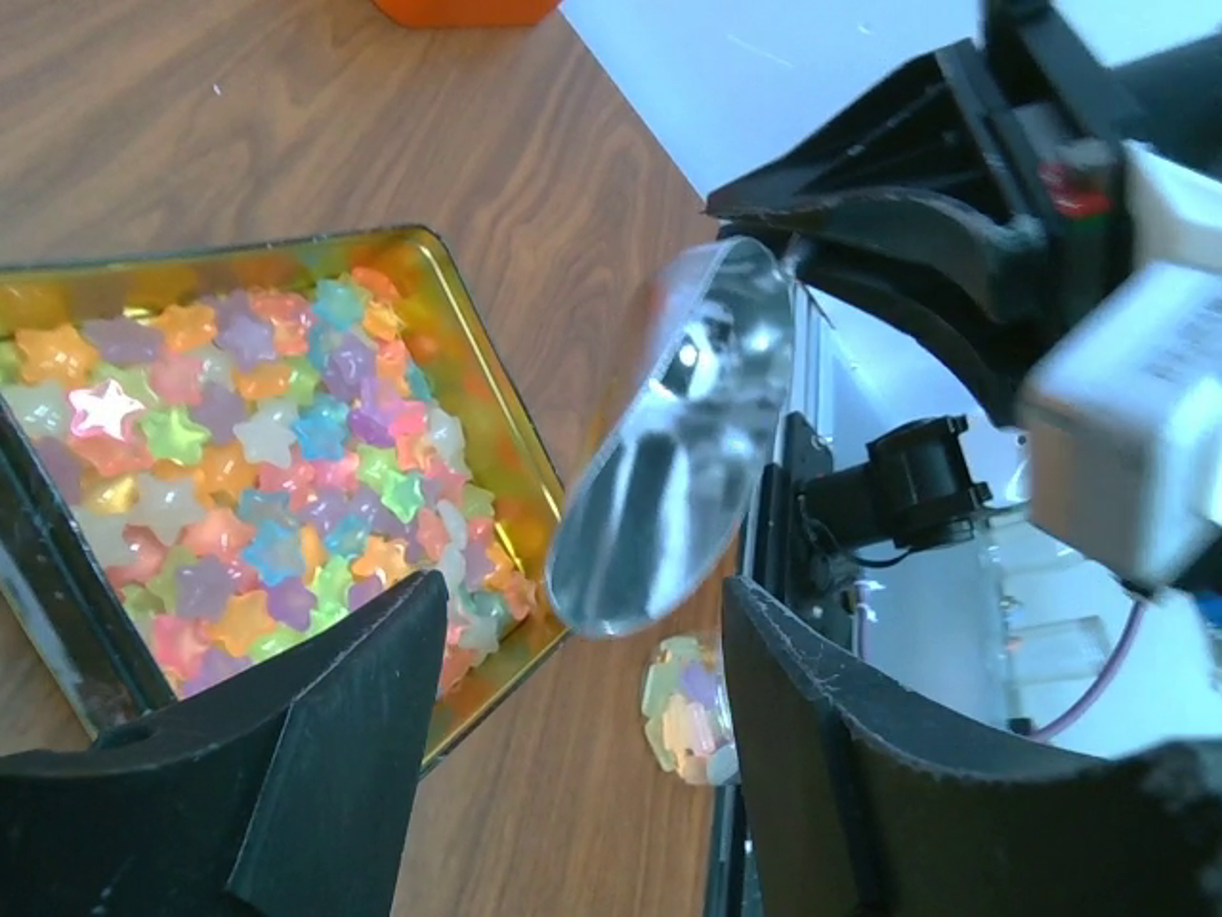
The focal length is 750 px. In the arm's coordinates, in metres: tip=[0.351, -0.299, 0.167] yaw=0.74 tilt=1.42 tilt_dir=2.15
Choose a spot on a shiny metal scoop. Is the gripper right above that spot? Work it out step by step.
Shiny metal scoop: pixel (694, 402)
Spot straight below the gripper: (247, 699)
Offset right in the picture ≈ 0.042 m
Offset up in the picture ≈ 0.065 m
Picture right, in the arm's axes = (cos(yaw), sin(yaw)) = (cos(0.74), sin(0.74)) = (0.738, 0.674)
Picture up, in the arm's axes = (-sin(yaw), cos(yaw)) = (-0.674, 0.738)
Move = offset right × picture right + offset up × picture up = 0.042 × (0.738, 0.674) + 0.065 × (-0.674, 0.738) = (-0.013, 0.076) m
Goal = tip + move = (0.351, -0.299) + (-0.013, 0.076) = (0.338, -0.223) m
Length of the move = √((-0.013)² + 0.076²) = 0.077 m
Lined up (within 0.02 m)? 0.077 ≥ 0.02, so no
